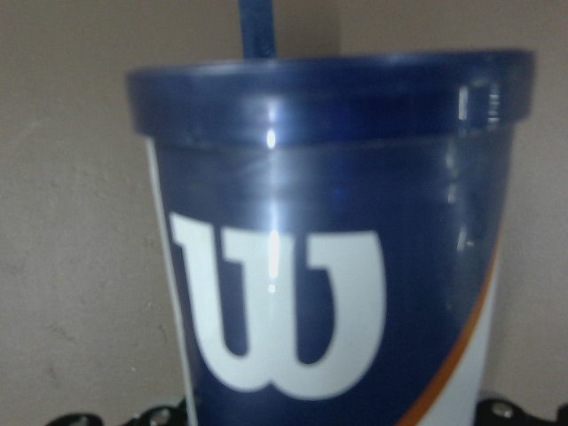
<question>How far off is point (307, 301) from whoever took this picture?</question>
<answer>Approximately 11.1 centimeters.</answer>
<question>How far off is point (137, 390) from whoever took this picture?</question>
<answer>Approximately 17.0 centimeters.</answer>
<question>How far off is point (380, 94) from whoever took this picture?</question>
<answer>Approximately 12.3 centimeters.</answer>
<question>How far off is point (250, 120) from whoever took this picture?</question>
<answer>Approximately 11.3 centimeters.</answer>
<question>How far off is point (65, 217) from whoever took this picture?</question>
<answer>Approximately 14.4 centimeters.</answer>
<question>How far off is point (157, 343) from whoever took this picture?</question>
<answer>Approximately 16.2 centimeters.</answer>
